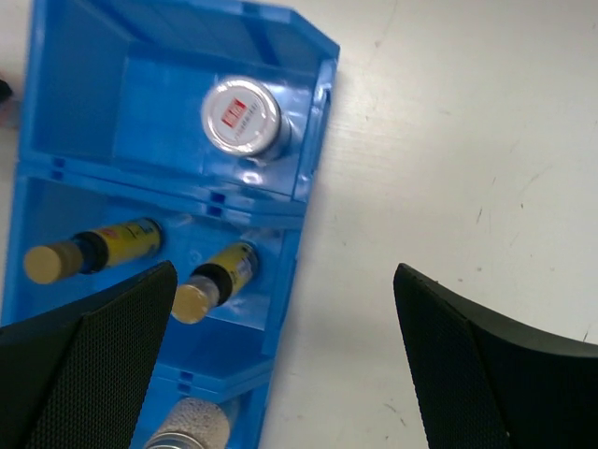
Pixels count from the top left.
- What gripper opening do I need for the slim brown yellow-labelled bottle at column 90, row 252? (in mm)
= 33
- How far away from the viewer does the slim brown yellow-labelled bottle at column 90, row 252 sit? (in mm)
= 292
